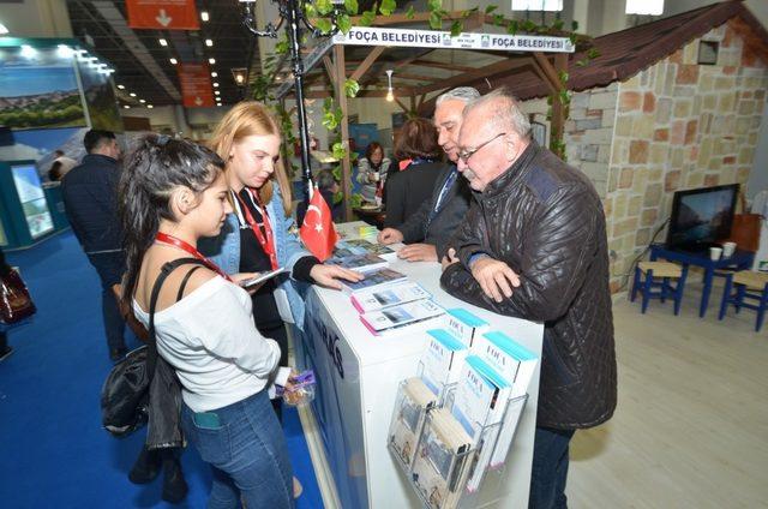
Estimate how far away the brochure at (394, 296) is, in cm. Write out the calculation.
Opposite edges: (352, 304), (422, 286)
Actual size ≈ 24.9 cm
Apparent size = √((422 - 352)² + (304 - 286)²) = 72 px
Focal length ≈ 390 px
Distance = focal length · actual size / apparent size = 390 · 24.9 / 72 = 134.9 cm
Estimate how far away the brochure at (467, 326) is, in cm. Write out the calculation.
Opposite edges: (448, 310), (480, 336)
Actual size ≈ 10.2 cm
Apparent size = √((480 - 448)² + (336 - 310)²) = 41 px
Distance = focal length · actual size / apparent size = 390 · 10.2 / 41 = 97.0 cm
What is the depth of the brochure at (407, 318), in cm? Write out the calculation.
Opposite edges: (364, 325), (440, 305)
Actual size ≈ 24.2 cm
Apparent size = √((440 - 364)² + (325 - 305)²) = 79 px
Distance = focal length · actual size / apparent size = 390 · 24.2 / 79 = 119.5 cm
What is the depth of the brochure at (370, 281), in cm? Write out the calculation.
Opposite edges: (345, 289), (404, 275)
Actual size ≈ 23.4 cm
Apparent size = √((404 - 345)² + (289 - 275)²) = 61 px
Distance = focal length · actual size / apparent size = 390 · 23.4 / 61 = 149.6 cm
